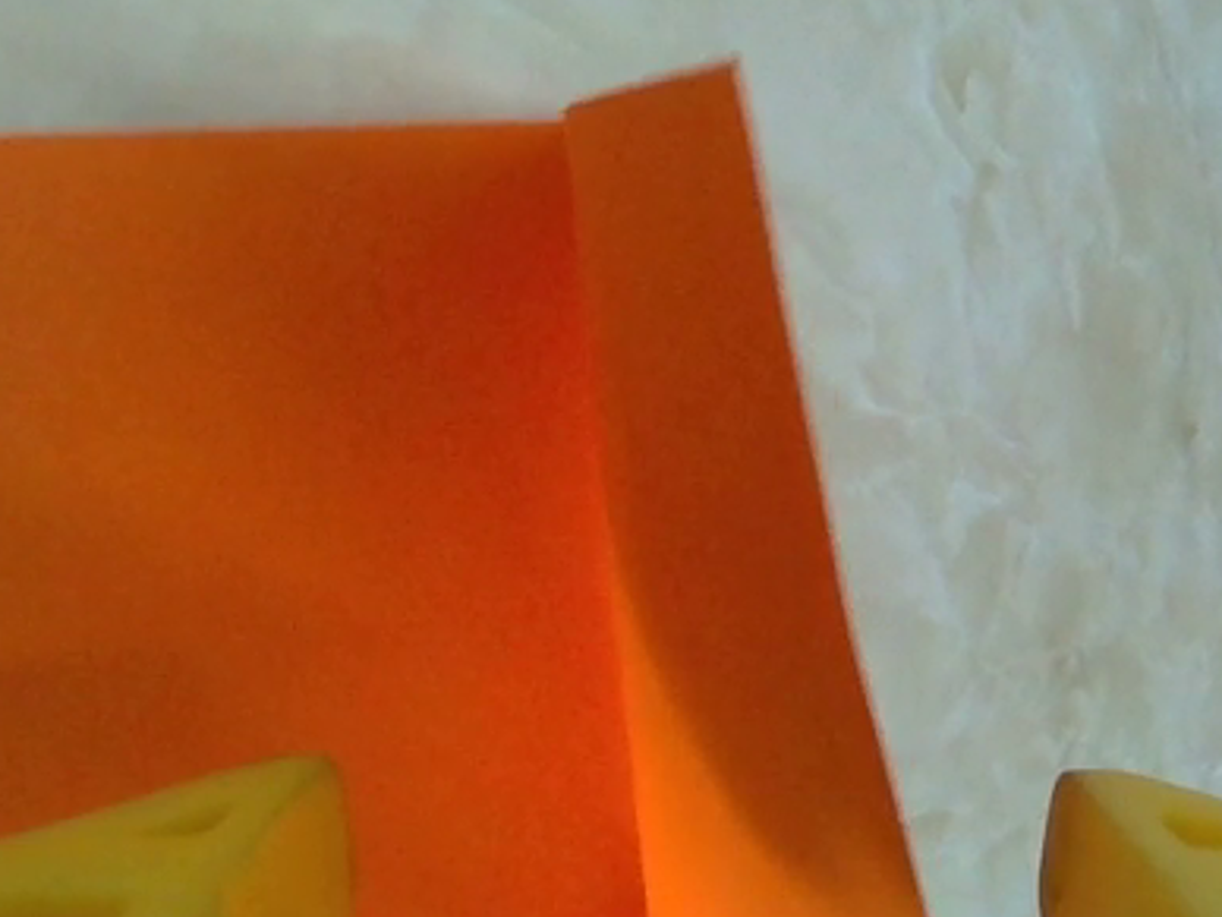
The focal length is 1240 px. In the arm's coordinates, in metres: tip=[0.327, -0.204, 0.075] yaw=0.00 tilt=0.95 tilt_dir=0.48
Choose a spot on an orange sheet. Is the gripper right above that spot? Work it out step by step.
Orange sheet: at (370, 445)
Where the gripper would land: (254, 671)
Gap right in the picture: about 0.015 m
Gap up in the picture: about 0.023 m
Picture right, in the arm's axes = (cos(yaw), sin(yaw)) = (cos(0.00), sin(0.00)) = (1.000, 0.000)
Picture up, in the arm's axes = (-sin(yaw), cos(yaw)) = (0.000, 1.000)
Move = gap right * picture right + gap up * picture up = 0.015 * (1.000, 0.000) + 0.023 * (0.000, 1.000) = (0.015, 0.023) m
New position = tip + move = (0.327, -0.204) + (0.015, 0.023) = (0.342, -0.181) m
Distance to move = sqrt(0.015^2 + 0.023^2) = 0.027 m
Lined up (within 0.02 m)? 0.027 >= 0.02, so no
